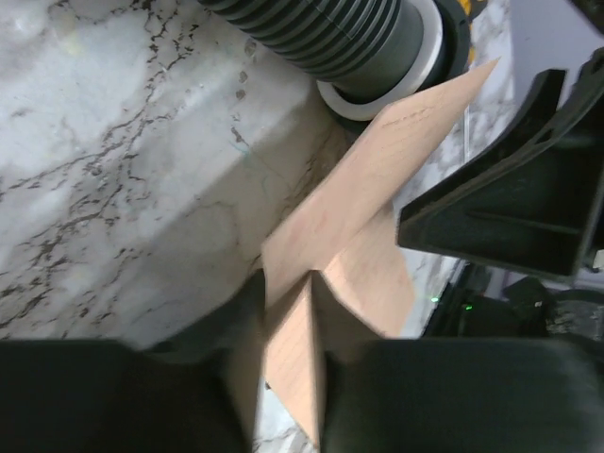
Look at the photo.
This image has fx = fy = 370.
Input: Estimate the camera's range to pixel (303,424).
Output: 215 mm.
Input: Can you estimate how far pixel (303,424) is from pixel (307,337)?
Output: 55 mm.
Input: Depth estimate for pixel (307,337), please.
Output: 205 mm.
